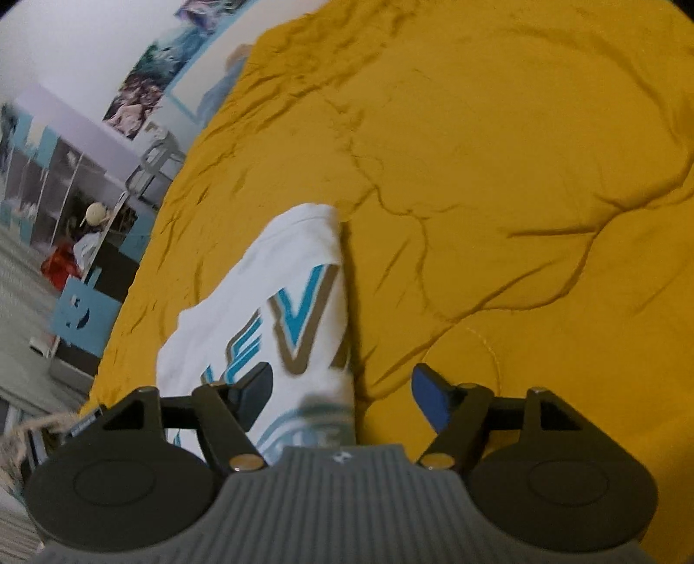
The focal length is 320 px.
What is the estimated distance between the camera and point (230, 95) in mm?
1061

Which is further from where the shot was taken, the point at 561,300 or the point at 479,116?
the point at 479,116

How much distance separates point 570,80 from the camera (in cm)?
16.8

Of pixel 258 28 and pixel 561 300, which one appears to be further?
pixel 258 28

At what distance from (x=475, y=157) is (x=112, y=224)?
86.14 inches

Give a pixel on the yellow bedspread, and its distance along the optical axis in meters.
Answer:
[499, 174], 0.182 meters

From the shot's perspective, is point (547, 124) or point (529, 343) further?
point (547, 124)

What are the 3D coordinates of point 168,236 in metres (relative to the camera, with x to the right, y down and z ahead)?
(-0.491, -0.158, 0.806)

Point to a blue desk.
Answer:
(87, 313)

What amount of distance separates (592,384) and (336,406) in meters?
0.13

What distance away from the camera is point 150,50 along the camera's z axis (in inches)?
47.98

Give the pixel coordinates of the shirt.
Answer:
(278, 304)

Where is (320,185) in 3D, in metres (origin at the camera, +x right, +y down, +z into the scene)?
(-0.026, -0.117, 0.342)

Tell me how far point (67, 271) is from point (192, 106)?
1.68m

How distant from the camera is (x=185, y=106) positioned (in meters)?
1.53

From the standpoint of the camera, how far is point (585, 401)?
102 mm

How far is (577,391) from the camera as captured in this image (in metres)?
0.11

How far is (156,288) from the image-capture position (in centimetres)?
64.3

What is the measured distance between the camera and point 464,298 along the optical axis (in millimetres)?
166

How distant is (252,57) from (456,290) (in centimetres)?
136.9
